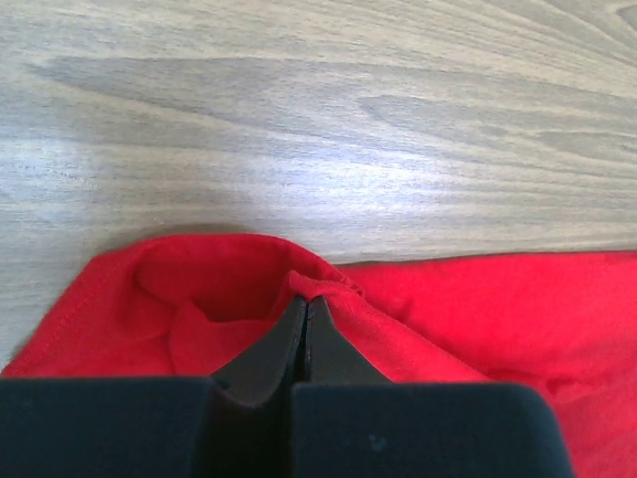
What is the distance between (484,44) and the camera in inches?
8.35

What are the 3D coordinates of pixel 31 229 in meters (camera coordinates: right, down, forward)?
(-0.101, -0.003, 0.152)

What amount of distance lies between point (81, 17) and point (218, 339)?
0.400 ft

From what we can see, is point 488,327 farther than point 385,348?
Yes

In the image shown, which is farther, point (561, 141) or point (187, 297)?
point (561, 141)

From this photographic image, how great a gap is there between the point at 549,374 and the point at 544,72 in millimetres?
187

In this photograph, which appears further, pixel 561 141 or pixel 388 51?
pixel 561 141

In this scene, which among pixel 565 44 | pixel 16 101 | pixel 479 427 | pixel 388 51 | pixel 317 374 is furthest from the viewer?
pixel 565 44

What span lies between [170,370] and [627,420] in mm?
348

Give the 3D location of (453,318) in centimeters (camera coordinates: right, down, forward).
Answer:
(7.3, 4.3, 23.2)

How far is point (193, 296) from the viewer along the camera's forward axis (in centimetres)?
17.3

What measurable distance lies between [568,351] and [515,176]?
0.130 meters

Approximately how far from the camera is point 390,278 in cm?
21.1

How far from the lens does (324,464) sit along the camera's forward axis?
0.029m

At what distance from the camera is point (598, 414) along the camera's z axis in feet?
1.018

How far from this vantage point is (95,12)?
0.148 metres

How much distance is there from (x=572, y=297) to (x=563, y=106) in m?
0.118

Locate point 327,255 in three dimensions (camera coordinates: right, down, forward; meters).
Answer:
(0.004, 0.008, 0.200)

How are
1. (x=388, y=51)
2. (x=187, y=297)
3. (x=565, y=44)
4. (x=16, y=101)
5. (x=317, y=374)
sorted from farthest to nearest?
1. (x=565, y=44)
2. (x=388, y=51)
3. (x=187, y=297)
4. (x=16, y=101)
5. (x=317, y=374)

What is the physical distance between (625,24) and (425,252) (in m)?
0.183

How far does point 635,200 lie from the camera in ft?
0.930

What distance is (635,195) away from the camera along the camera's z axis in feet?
0.927

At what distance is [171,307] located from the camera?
0.566 feet
